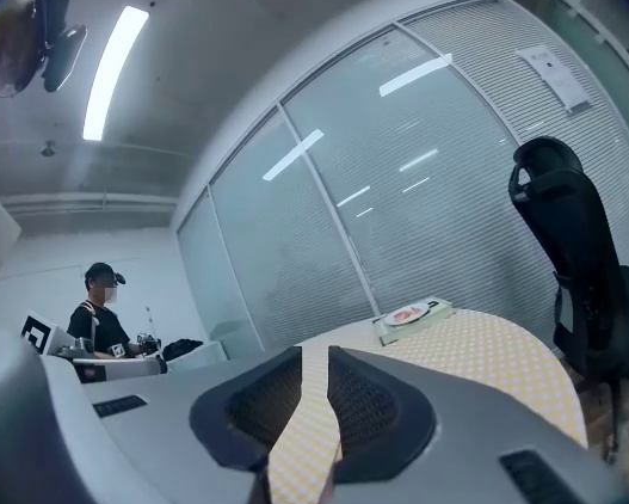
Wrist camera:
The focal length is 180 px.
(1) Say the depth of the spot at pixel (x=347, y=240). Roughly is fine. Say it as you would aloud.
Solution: one hundred three centimetres
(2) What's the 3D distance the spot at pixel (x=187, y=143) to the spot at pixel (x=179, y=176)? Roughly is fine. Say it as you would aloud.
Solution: forty-five centimetres
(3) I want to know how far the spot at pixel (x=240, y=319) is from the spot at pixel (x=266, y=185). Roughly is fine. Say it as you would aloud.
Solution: one hundred twenty-three centimetres
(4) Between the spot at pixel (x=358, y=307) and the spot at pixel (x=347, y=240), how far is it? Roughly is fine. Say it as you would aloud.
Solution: forty centimetres
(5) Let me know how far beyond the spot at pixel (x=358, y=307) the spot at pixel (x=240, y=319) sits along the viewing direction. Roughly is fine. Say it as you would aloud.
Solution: fifty-six centimetres
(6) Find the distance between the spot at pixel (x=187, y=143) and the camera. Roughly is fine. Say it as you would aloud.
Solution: one hundred eighty-seven centimetres
